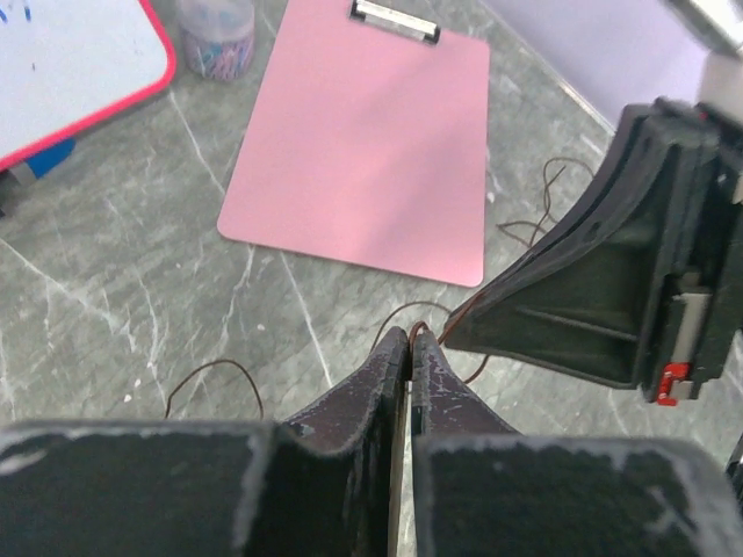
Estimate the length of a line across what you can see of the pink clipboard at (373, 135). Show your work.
True span ≈ 21.6 cm
Edge pixels: (253, 112), (484, 158)
Apparent span = √((484 − 253)² + (158 − 112)²) = 236 px
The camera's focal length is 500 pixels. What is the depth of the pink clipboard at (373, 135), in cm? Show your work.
Distance = focal length × true span ÷ apparent span = 500 × 21.6 ÷ 236 = 45.8 cm
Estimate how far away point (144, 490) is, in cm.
3.2
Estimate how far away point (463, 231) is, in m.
0.449
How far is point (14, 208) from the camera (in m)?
0.344
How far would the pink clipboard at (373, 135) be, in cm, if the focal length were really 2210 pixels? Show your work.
Distance = focal length × true span ÷ apparent span = 2210 × 21.6 ÷ 236 = 202.3 cm
